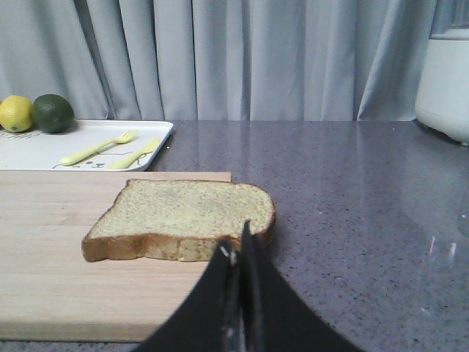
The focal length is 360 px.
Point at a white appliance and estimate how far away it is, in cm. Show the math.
Position in the image: (443, 73)
Opposite edges: (441, 39), (441, 132)
Span in pixels = 132 - 39 = 93 px
Physical span ≈ 14.8 cm
Distance = focal length × physical span / span in pixels = 360 × 14.8 / 93 = 57.3 cm
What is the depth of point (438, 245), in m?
0.319
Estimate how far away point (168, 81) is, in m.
0.749
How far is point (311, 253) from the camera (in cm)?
30.6
